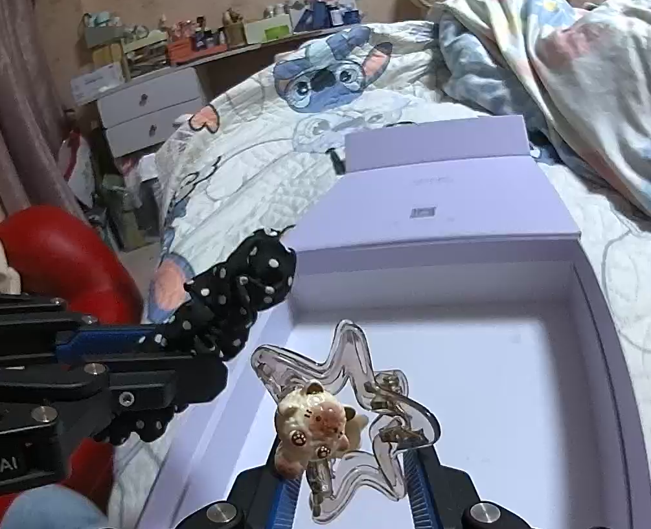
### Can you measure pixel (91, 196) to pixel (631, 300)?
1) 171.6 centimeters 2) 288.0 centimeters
1

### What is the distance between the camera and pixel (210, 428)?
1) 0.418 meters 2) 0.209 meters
2

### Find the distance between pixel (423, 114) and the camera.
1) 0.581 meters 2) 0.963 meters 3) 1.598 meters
1

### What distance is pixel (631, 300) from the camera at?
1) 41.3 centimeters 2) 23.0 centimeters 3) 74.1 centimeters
2

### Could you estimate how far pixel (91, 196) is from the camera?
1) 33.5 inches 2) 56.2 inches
2

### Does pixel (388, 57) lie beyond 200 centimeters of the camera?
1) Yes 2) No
2

